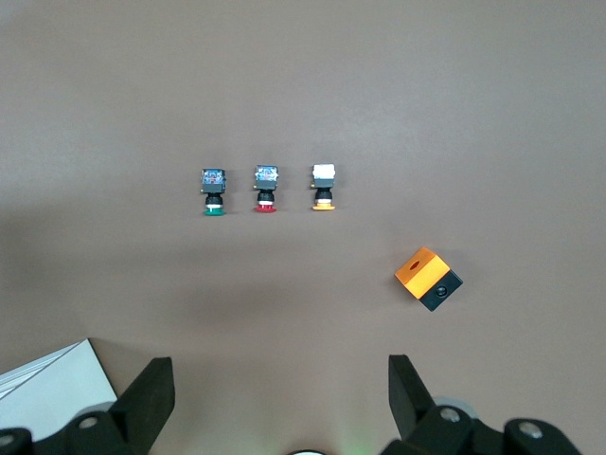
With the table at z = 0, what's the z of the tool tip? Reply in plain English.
The tool tip's height over the table is 49.7 cm.
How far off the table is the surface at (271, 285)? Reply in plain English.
The surface at (271, 285) is 0.0 cm above the table.
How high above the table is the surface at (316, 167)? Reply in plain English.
Relative to the table, the height of the surface at (316, 167) is 2.0 cm.
